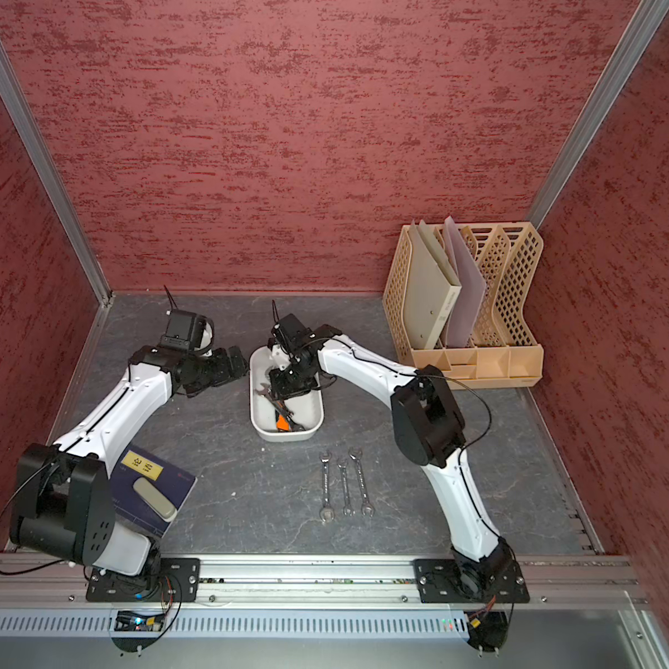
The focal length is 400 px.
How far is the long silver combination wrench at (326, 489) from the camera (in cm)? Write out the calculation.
True size ≈ 14.1 cm
Edge pixels: (326, 455), (326, 523)
Size in pixels = 523 − 455 = 68 px
Distance from the camera = focal length × true size ÷ size in pixels = 400 × 14.1 ÷ 68 = 82.9 cm
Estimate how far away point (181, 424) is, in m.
0.959
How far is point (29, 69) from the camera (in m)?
0.797
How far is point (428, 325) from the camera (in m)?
0.929
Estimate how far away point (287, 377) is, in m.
0.869
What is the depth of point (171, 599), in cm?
73.0
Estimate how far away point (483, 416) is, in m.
0.980
